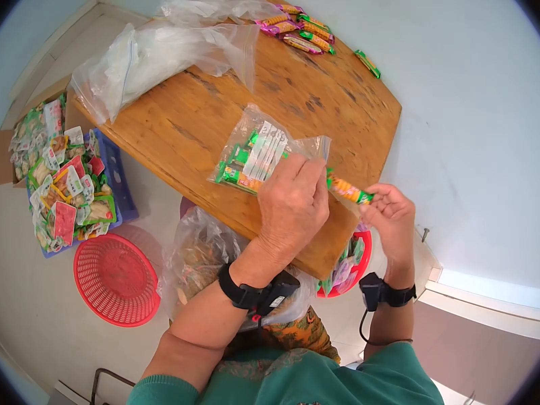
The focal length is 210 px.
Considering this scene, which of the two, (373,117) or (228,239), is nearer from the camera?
(228,239)

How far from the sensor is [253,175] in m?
0.284

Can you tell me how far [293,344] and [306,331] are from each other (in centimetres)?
3.7

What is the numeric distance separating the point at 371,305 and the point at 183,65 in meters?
0.508

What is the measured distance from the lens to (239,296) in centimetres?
23.4

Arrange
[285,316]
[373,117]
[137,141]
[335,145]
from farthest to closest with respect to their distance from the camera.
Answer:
[373,117] > [335,145] > [285,316] > [137,141]

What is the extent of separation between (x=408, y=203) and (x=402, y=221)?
2.8 centimetres

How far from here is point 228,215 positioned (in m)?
0.301

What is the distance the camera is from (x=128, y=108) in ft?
0.799

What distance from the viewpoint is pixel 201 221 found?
0.346 m

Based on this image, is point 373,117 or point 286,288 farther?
point 373,117

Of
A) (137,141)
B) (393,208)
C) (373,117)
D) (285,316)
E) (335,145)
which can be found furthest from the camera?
(373,117)

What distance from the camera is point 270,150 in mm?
280

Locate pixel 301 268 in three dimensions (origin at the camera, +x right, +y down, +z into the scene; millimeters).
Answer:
(55, 116, 352)

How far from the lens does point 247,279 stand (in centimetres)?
23.5

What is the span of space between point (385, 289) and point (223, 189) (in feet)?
1.025

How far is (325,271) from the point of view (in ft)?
1.168

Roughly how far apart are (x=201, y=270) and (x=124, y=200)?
0.522 metres

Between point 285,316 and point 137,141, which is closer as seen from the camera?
point 137,141

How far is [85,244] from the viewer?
50.9 cm

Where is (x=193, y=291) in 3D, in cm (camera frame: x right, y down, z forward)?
(-11.1, 13.1, 26.9)

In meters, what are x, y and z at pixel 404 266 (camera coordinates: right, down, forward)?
(0.210, 0.101, 0.263)

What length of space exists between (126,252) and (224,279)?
25.41 inches
